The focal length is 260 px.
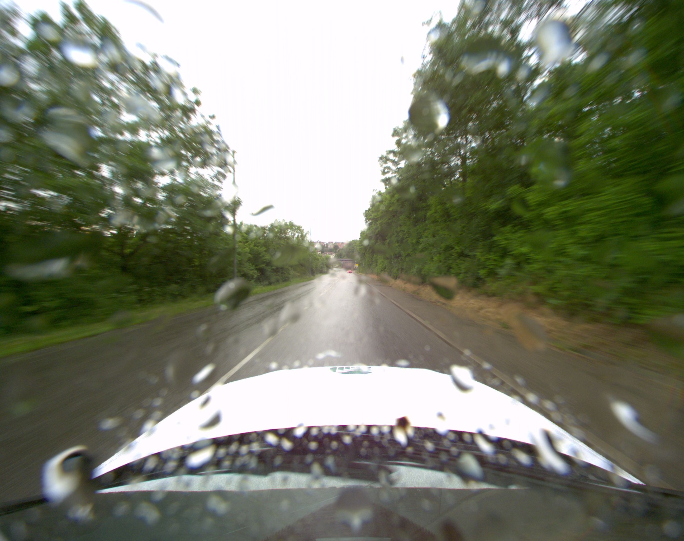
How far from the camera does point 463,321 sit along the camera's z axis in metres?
7.47

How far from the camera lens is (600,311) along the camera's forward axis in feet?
17.5

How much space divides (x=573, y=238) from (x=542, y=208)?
72.2 inches

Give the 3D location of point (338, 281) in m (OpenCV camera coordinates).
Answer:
(-1.12, 1.66, 33.64)

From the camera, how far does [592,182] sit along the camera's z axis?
599cm

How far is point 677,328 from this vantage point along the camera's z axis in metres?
4.08

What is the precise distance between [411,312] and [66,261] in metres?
10.6

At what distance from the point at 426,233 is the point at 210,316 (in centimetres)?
1284

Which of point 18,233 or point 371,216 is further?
point 371,216

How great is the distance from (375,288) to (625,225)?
1664 centimetres

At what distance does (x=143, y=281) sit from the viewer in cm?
1074

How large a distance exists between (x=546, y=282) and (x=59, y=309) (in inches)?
518

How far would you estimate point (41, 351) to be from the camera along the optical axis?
191 inches

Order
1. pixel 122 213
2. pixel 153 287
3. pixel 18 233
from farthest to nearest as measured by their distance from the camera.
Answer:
pixel 153 287 > pixel 122 213 > pixel 18 233

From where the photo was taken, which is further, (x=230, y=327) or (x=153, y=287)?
(x=153, y=287)

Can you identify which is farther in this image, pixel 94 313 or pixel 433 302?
pixel 433 302

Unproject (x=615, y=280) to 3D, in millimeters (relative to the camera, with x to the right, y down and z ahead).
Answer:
(5126, 214, 4884)

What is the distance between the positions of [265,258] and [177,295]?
9.85 metres

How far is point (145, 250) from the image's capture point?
1144cm

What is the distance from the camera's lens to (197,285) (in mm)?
13378

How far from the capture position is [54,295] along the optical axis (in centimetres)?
633

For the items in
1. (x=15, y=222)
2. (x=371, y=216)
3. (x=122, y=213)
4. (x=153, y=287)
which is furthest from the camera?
(x=371, y=216)

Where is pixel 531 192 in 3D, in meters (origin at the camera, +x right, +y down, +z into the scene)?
(5.57, -2.27, 7.73)
